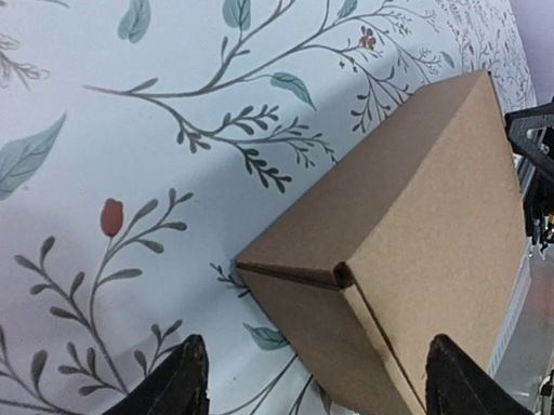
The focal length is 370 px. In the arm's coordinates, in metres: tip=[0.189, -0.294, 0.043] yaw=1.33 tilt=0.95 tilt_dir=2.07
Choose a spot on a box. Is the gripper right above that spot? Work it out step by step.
Box: at (398, 253)
Spot straight below the gripper: (230, 323)
Offset right in the image ≈ 0.026 m
Offset up in the image ≈ 0.029 m
Image right, in the arm's axes = (cos(yaw), sin(yaw)) = (cos(1.33), sin(1.33)) = (0.238, 0.971)
Image up, in the arm's axes = (-sin(yaw), cos(yaw)) = (-0.971, 0.238)
Move = offset right × image right + offset up × image up = 0.026 × (0.238, 0.971) + 0.029 × (-0.971, 0.238) = (-0.022, 0.032) m
Goal = tip + move = (0.189, -0.294) + (-0.022, 0.032) = (0.167, -0.262) m
Distance to move = √((-0.022)² + 0.032²) = 0.039 m
Lined up (within 0.02 m)? 0.039 ≥ 0.02, so no
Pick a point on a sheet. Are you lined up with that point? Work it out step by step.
Sheet: at (182, 66)
Spot straight below the gripper: (230, 323)
Offset right in the image ≈ -0.022 m
Offset up in the image ≈ 0.091 m
Image right, in the arm's axes = (cos(yaw), sin(yaw)) = (cos(1.33), sin(1.33)) = (0.238, 0.971)
Image up, in the arm's axes = (-sin(yaw), cos(yaw)) = (-0.971, 0.238)
Move = offset right × image right + offset up × image up = -0.022 × (0.238, 0.971) + 0.091 × (-0.971, 0.238) = (-0.094, 0.000) m
Goal = tip + move = (0.189, -0.294) + (-0.094, 0.000) = (0.095, -0.294) m
Distance to move = √((-0.094)² + 0.000²) = 0.094 m
Lined up (within 0.02 m)? 0.094 ≥ 0.02, so no
